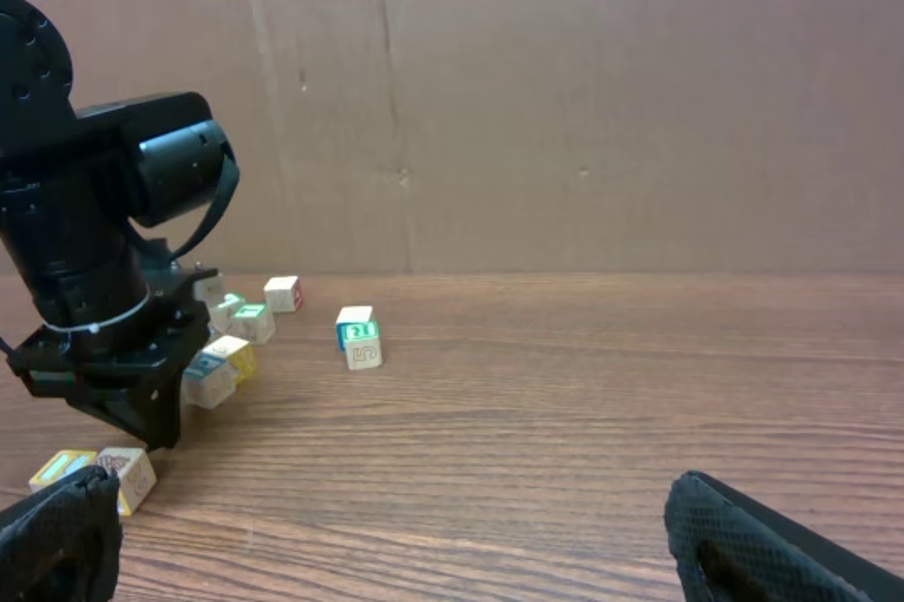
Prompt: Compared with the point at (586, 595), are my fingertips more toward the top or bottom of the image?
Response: The fingertips are closer to the top edge than the point at (586, 595).

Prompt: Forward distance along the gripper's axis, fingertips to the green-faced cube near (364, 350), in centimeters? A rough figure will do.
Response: Around 34 centimeters forward.

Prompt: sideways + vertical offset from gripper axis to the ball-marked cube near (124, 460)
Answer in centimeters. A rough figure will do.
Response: Aligning the claw with the ball-marked cube near (124, 460) in the gripper frame takes 18 centimeters left and 17 centimeters down.

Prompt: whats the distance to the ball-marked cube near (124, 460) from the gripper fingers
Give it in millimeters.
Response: Distance is 320 millimeters.

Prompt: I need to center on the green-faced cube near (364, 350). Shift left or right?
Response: Looks like left.

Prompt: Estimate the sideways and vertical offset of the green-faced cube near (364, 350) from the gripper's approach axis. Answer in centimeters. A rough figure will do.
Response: It's 4 centimeters left and 17 centimeters down in the gripper's frame.

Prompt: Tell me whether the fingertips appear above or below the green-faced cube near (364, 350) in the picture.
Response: The fingertips appear below the green-faced cube near (364, 350) in the picture.

